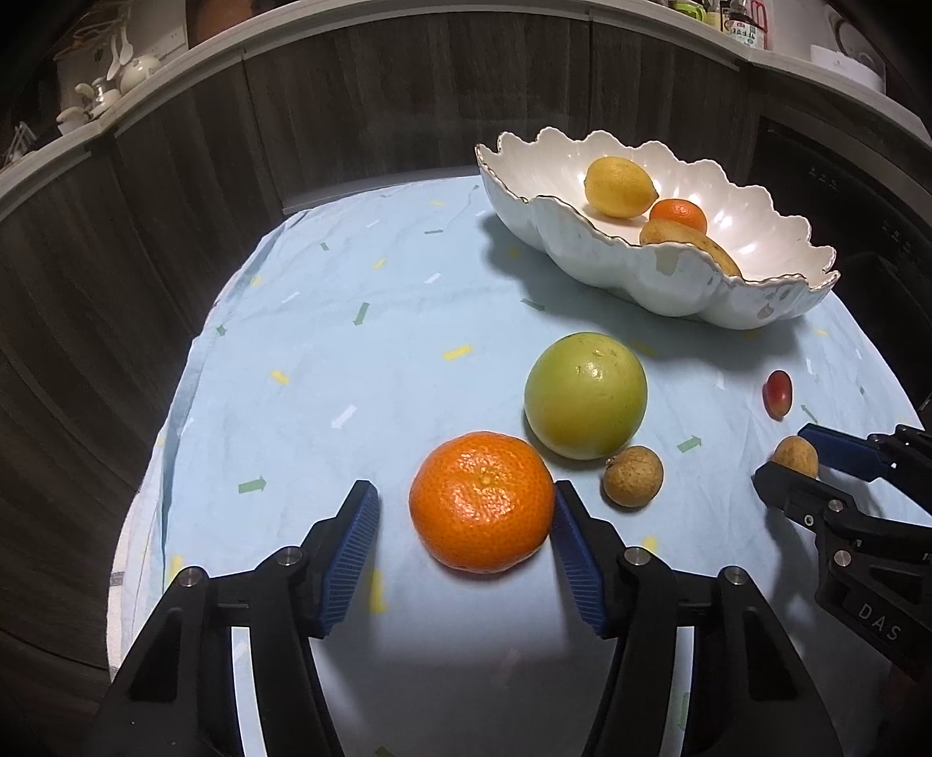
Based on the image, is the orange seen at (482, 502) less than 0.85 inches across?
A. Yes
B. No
B. No
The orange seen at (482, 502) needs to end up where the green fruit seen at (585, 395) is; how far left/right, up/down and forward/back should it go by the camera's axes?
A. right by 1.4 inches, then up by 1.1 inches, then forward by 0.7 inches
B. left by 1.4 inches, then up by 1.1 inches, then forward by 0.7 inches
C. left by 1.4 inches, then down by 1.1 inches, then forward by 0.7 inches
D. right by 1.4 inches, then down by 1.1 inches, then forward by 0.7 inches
A. right by 1.4 inches, then up by 1.1 inches, then forward by 0.7 inches
